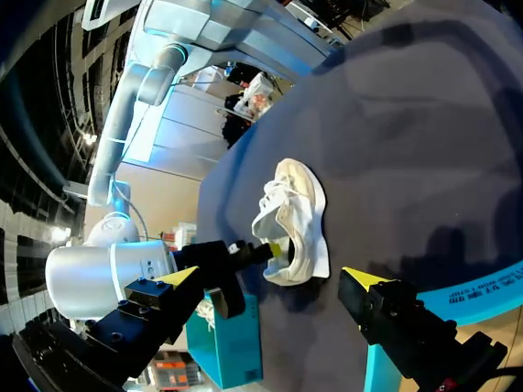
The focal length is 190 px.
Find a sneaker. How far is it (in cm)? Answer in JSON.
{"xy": [292, 206], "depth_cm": 35.8}
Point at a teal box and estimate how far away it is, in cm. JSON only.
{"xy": [227, 351], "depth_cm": 39.0}
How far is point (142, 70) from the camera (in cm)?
42.2
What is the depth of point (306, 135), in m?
0.49
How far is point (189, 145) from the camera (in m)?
2.42
